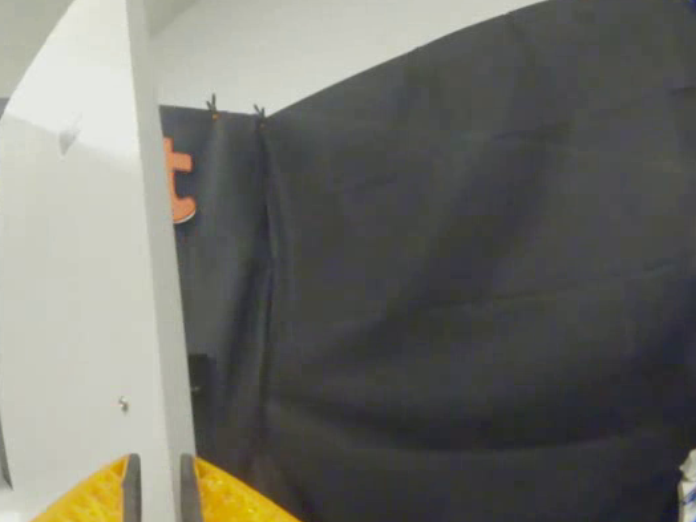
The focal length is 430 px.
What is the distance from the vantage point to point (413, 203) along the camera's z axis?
996 millimetres

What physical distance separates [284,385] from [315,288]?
290 millimetres

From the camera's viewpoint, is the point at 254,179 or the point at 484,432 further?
the point at 254,179

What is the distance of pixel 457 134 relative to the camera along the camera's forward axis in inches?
38.00

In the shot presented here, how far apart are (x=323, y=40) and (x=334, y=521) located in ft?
5.233

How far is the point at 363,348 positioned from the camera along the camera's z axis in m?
0.982

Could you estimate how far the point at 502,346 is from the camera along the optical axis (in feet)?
2.692

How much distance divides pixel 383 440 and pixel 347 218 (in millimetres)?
596

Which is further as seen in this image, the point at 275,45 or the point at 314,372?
the point at 275,45

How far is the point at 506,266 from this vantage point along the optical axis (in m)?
0.858

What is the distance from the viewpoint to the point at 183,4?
1771 mm

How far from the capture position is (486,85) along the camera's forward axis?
0.936 meters

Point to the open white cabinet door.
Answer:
[87,294]

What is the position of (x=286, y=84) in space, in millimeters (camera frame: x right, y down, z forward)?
(-157, -679, 1362)

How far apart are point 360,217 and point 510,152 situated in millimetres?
413

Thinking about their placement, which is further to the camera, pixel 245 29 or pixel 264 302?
pixel 245 29

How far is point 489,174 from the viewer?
910 millimetres

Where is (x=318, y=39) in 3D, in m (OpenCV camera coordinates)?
(-0.021, -0.855, 1.323)
